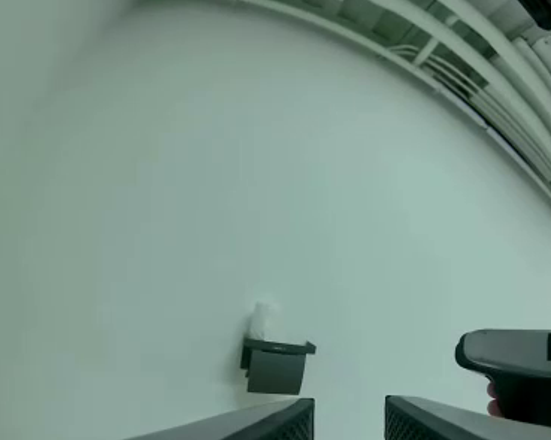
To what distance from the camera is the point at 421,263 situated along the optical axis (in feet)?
2.430

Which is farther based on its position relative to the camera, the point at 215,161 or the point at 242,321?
the point at 215,161

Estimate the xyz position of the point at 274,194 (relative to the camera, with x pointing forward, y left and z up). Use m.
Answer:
(0.752, 0.006, 0.080)

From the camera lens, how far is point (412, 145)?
0.962m

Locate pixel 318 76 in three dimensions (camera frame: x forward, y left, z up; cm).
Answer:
(100.3, -15.5, 66.4)

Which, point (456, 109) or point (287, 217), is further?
point (456, 109)

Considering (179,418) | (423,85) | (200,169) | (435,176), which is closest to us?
(179,418)

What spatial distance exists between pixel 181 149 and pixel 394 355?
99.4cm

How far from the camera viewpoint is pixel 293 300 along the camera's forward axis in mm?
637

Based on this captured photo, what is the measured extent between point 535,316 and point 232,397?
72.89 inches

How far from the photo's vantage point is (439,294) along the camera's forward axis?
0.701 metres

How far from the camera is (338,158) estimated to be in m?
0.846

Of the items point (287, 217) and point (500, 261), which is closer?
point (287, 217)

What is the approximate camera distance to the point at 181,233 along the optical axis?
2.204 ft

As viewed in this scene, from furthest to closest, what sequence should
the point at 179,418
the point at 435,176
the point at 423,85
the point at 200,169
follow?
the point at 423,85 → the point at 435,176 → the point at 200,169 → the point at 179,418

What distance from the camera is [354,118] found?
94.1 cm

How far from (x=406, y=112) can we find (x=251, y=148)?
0.836 m

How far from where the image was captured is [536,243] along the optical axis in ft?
3.175

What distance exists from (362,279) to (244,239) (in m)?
0.395

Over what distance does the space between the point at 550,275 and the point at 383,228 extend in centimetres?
178.5

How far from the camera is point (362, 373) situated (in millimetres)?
567

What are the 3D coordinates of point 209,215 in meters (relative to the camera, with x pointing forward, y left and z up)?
(0.701, 0.192, 0.016)

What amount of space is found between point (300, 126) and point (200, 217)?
490 millimetres
